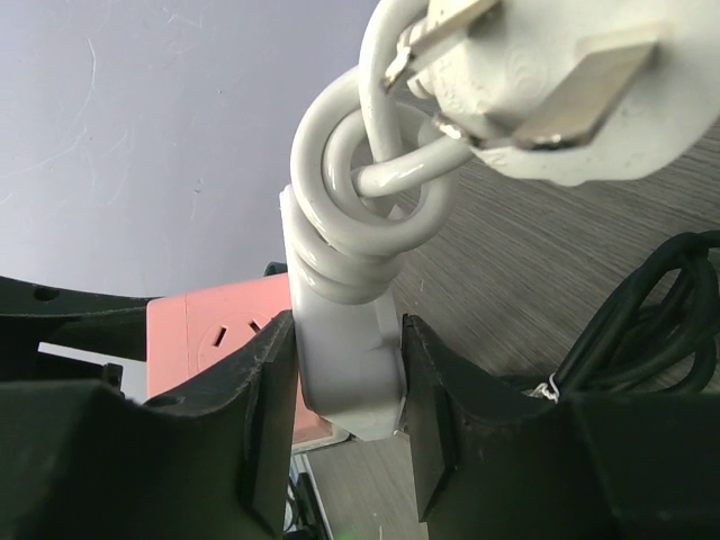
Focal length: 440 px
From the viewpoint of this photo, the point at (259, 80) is 54.5cm away.
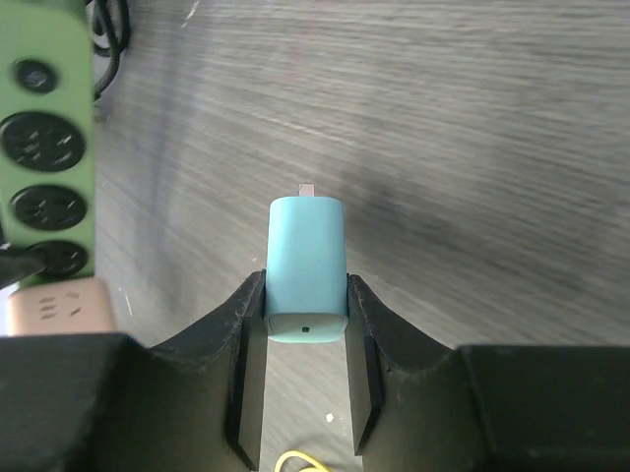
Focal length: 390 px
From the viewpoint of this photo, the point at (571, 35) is 10.3cm away.
